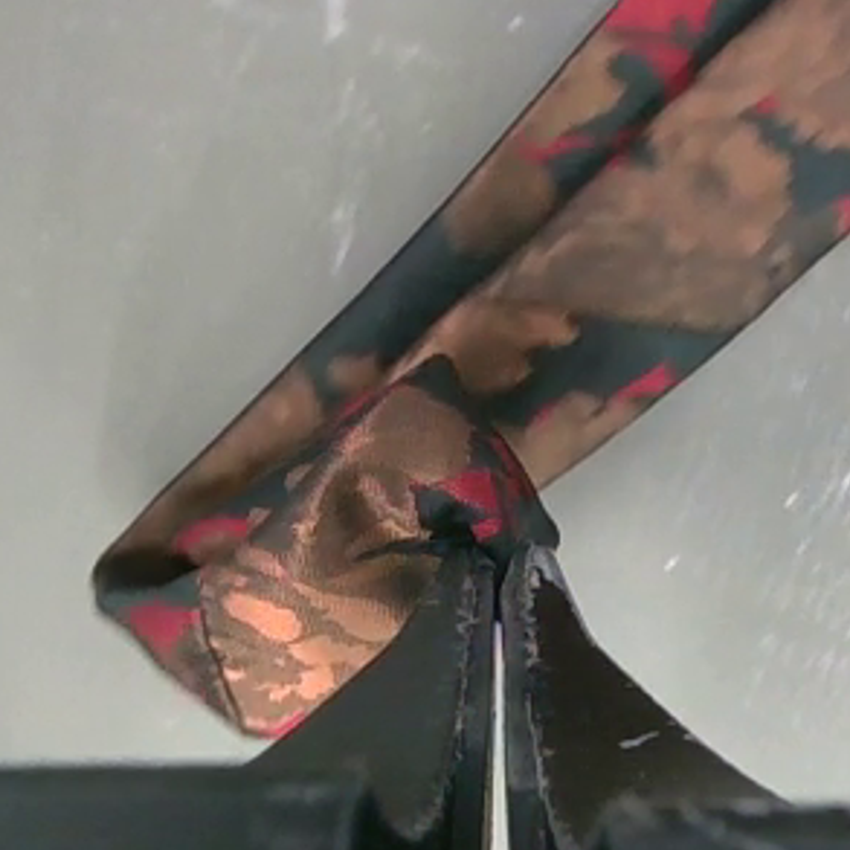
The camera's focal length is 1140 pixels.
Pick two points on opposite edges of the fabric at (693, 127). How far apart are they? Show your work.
Real span: about 4.6 cm
Edge pixels: (598, 31), (820, 256)
Span in pixels = sqrt((820 - 598)^2 + (256 - 31)^2) = 316 px
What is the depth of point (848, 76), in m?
0.154
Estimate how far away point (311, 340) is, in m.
0.189
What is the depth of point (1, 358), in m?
0.195
